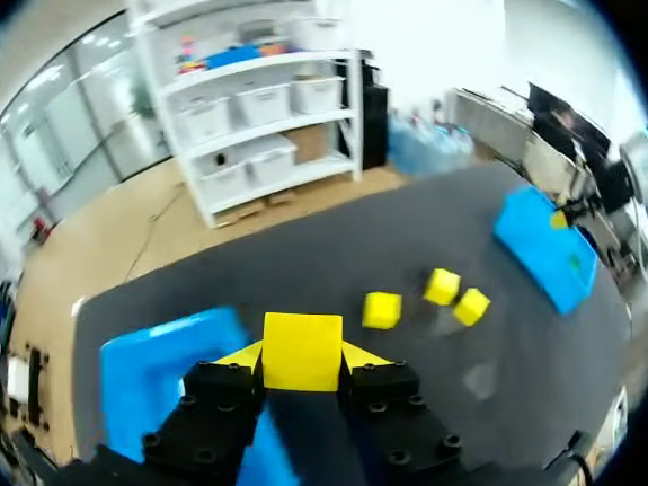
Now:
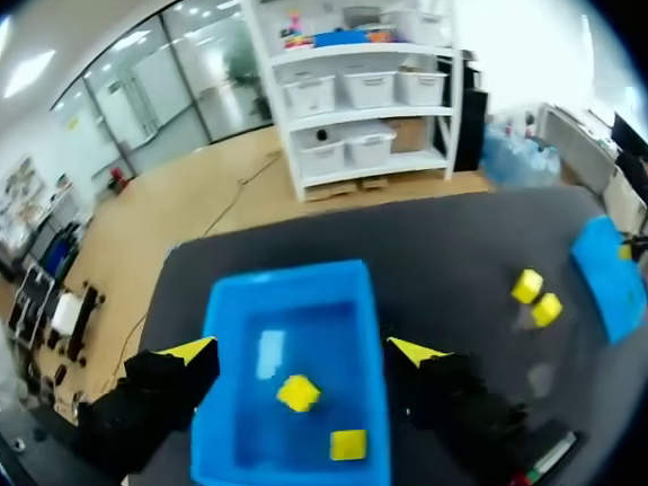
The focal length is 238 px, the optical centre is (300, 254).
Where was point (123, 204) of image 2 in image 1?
[49, 255]
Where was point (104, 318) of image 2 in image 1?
[51, 379]
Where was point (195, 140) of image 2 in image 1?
[107, 179]
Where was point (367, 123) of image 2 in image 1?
[266, 139]
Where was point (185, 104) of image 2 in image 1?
[95, 142]
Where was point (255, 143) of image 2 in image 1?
[163, 176]
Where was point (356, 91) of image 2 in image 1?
[251, 109]
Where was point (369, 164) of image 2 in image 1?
[272, 180]
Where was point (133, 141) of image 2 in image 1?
[50, 187]
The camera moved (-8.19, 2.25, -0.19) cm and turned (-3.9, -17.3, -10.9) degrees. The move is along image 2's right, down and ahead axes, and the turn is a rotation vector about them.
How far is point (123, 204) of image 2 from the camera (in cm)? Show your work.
Match in image 1: (49, 255)
Lens distortion: too large to triangulate
Depth ≈ 235.5 cm
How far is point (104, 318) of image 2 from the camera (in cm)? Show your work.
Match in image 1: (51, 379)
Lens distortion: too large to triangulate
Depth ≈ 131.4 cm
